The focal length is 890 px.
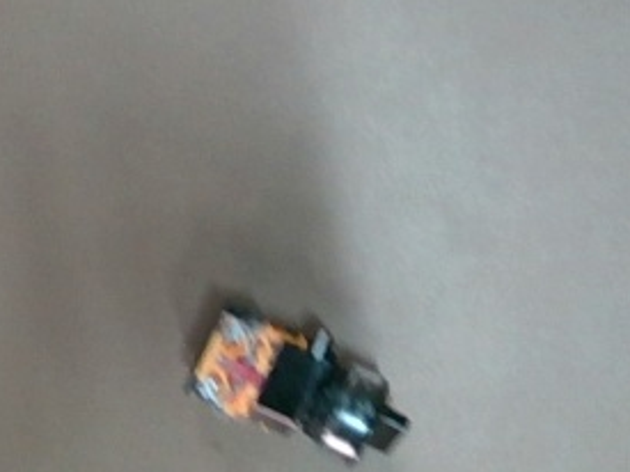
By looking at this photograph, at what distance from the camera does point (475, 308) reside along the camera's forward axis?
1.142ft

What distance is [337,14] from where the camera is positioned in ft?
1.11

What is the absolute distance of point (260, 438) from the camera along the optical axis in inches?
13.81

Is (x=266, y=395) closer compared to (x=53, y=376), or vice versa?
(x=266, y=395)

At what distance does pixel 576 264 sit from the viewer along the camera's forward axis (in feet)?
1.14

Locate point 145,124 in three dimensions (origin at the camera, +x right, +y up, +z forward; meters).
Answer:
(-0.066, 0.043, 0.340)

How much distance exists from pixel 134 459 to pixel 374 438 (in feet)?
0.32

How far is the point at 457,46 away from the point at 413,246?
7.6 cm

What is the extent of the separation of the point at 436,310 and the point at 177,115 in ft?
0.41

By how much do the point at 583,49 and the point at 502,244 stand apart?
76 millimetres

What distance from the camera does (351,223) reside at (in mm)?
344

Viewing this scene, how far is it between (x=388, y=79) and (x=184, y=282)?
0.11m

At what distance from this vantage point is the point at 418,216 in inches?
13.57

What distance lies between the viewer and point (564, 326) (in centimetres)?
34.9

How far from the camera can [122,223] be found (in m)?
0.34

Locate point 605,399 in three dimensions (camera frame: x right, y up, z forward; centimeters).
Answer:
(10.6, -6.1, 35.2)

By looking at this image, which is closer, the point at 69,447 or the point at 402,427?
the point at 402,427

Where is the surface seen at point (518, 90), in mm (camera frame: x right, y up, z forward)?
(73, 54, 341)

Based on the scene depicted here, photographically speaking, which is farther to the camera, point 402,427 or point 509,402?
point 509,402

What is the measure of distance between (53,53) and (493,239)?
0.18 m

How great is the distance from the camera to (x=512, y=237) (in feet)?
1.14
